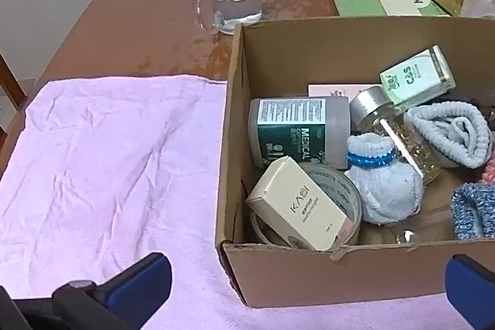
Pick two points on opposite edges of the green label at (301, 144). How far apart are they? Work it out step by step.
Physical size ~ 5.4 cm
Edges: (259, 144), (325, 144)
Size in the image = 325 - 259 = 66 px
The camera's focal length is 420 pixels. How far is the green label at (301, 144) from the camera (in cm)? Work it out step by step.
Depth = focal length * physical size / size in the image = 420 * 5.4 / 66 = 34.4 cm
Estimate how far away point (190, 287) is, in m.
0.307
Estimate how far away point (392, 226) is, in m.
0.325
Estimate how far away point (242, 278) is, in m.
0.251
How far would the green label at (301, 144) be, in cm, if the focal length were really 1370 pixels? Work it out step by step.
Depth = focal length * physical size / size in the image = 1370 * 5.4 / 66 = 112.1 cm
